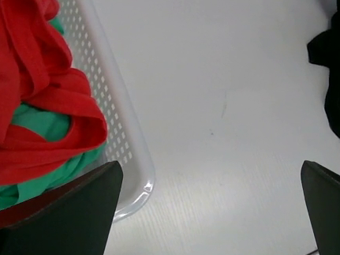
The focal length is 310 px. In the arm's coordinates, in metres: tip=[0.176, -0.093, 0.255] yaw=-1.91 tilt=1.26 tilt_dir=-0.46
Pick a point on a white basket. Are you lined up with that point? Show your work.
White basket: at (118, 118)
Where the gripper would land if it went straight down: (142, 212)
Gap right in the image ≈ -0.042 m
Gap up in the image ≈ 0.079 m
Image right, in the arm's axes = (cos(yaw), sin(yaw)) = (cos(-1.91), sin(-1.91)) = (-0.333, -0.943)
Image up, in the arm's axes = (-sin(yaw), cos(yaw)) = (0.943, -0.333)
Move = gap right × image right + gap up × image up = -0.042 × (-0.333, -0.943) + 0.079 × (0.943, -0.333) = (0.088, 0.013) m
New position = tip + move = (0.176, -0.093) + (0.088, 0.013) = (0.264, -0.080) m
Distance to move = √(0.088² + 0.013²) = 0.089 m
Lined up (within 0.02 m)? 0.089 ≥ 0.02, so no
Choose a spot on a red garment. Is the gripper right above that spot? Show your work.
Red garment: at (7, 55)
Where the gripper would land if it went straight down: (142, 212)
Gap right in the image ≈ -0.127 m
Gap up in the image ≈ 0.096 m
Image right, in the arm's axes = (cos(yaw), sin(yaw)) = (cos(-1.91), sin(-1.91)) = (-0.333, -0.943)
Image up, in the arm's axes = (-sin(yaw), cos(yaw)) = (0.943, -0.333)
Move = gap right × image right + gap up × image up = -0.127 × (-0.333, -0.943) + 0.096 × (0.943, -0.333) = (0.133, 0.088) m
New position = tip + move = (0.176, -0.093) + (0.133, 0.088) = (0.309, -0.005) m
Distance to move = √(0.133² + 0.088²) = 0.159 m
Lined up (within 0.02 m)? 0.159 ≥ 0.02, so no
